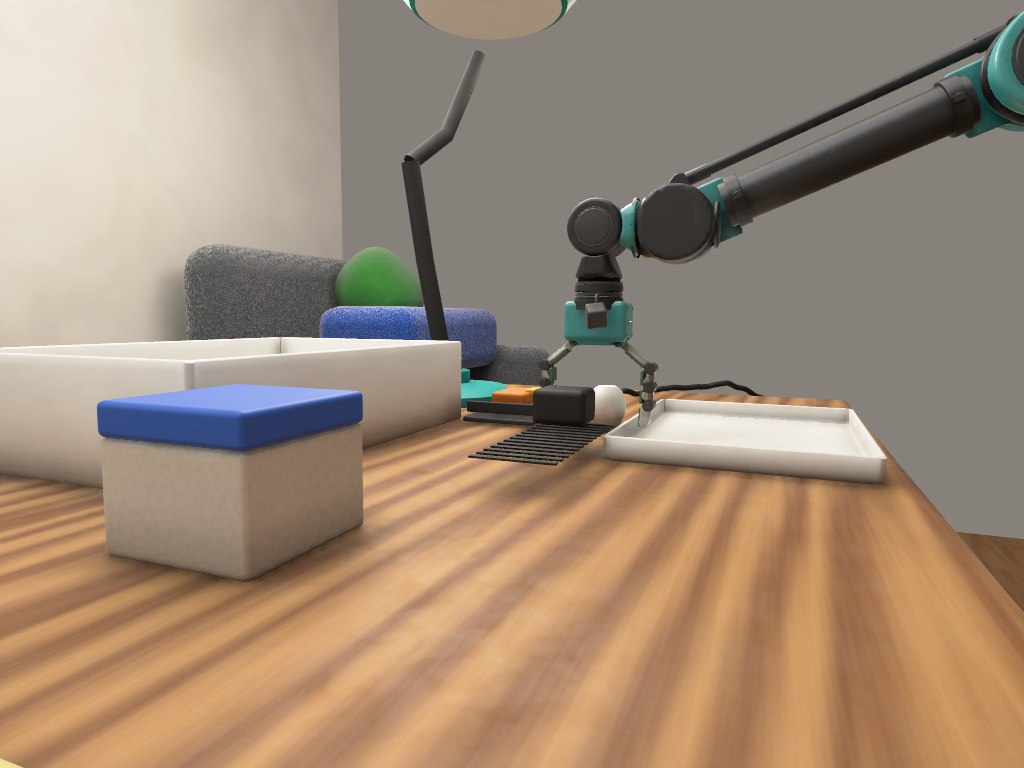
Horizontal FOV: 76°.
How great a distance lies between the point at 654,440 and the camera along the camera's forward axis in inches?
29.99

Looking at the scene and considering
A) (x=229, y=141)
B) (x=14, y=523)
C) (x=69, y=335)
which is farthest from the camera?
(x=229, y=141)

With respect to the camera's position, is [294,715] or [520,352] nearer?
[294,715]

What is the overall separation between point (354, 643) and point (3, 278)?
1923 mm

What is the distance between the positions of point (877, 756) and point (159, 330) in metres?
2.353

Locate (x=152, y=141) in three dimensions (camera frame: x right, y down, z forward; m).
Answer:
(-1.163, -0.785, 2.128)

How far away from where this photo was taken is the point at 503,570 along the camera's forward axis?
0.444 meters

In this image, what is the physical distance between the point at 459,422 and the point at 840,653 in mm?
773

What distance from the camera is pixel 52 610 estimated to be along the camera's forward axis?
1.246ft

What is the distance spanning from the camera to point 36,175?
1.802 meters

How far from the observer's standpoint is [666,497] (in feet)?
2.059

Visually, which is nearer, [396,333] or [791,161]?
[791,161]

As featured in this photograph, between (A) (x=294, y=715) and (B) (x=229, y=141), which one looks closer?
(A) (x=294, y=715)

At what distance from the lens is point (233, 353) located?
111.4 centimetres

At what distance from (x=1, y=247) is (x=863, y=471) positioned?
205.2 centimetres

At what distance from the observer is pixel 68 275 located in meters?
1.895

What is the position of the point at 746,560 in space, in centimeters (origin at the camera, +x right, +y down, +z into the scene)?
(16.6, 12.5, 46.6)

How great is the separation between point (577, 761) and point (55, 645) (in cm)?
27.5

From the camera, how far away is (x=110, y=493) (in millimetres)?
457

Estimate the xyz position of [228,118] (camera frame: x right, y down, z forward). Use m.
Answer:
(-1.040, -0.974, 2.414)

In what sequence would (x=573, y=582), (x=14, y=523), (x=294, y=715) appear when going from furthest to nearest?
(x=14, y=523) > (x=573, y=582) > (x=294, y=715)

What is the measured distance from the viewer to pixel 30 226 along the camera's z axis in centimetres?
179.4

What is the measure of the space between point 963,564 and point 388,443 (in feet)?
2.112
